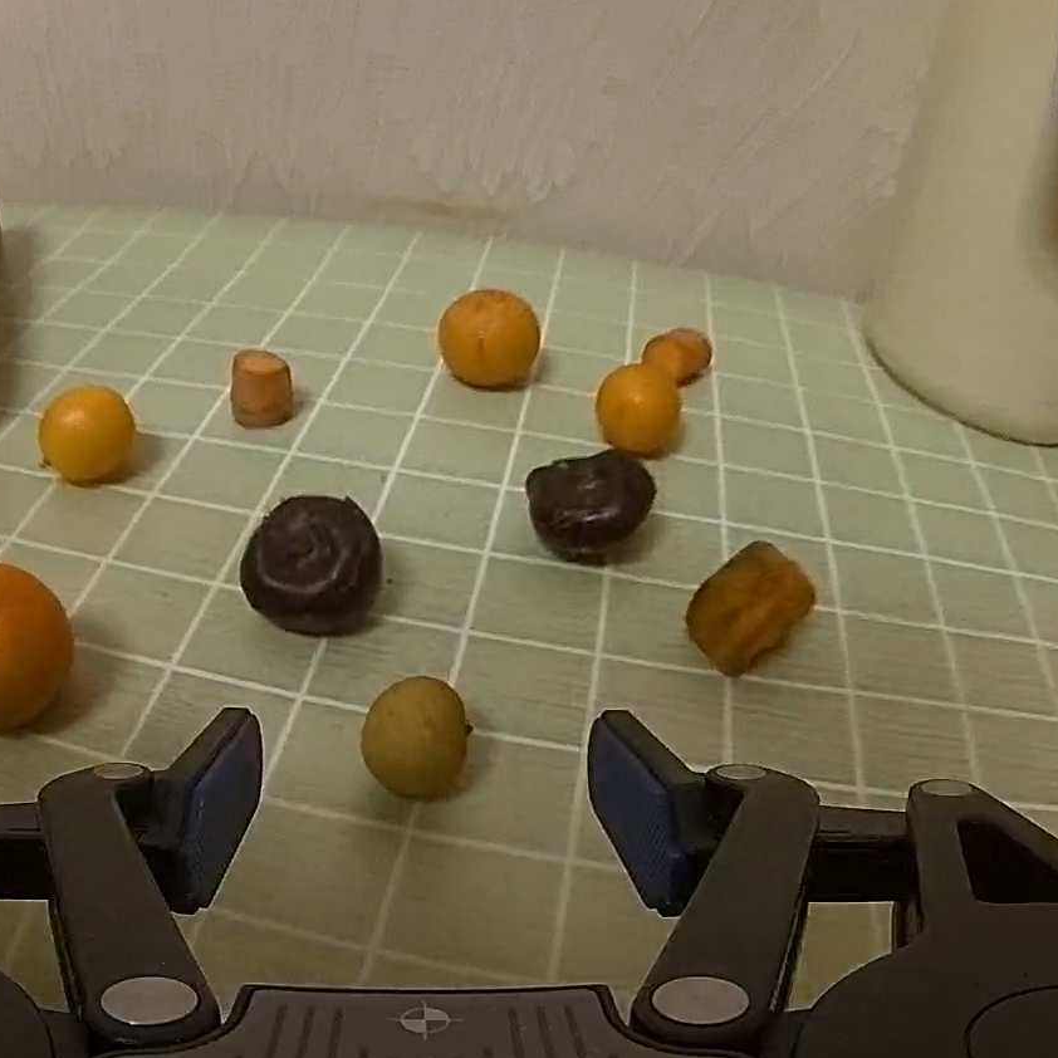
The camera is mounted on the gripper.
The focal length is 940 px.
To help someone find the cream-coloured jug, should I tell them to look left of the dark fruit at x=310, y=574 in the image?
(A) no
(B) yes
=> A
On the horizontal interval spanning the centers of the cream-coloured jug and the dark fruit at x=310, y=574, which end, right or left, is the dark fruit at x=310, y=574 at?
(A) left
(B) right
=> A
Using screen coordinates where y increases downward, is the dy needed to move a cursor from the dark fruit at x=310, y=574 to the cream-coloured jug negative or positive?
(A) negative
(B) positive
=> A
If this picture were rotated 90 degrees counterclockwise, which of the cream-coloured jug or the dark fruit at x=310, y=574 would be further left?
(A) the dark fruit
(B) the cream-coloured jug
=> B
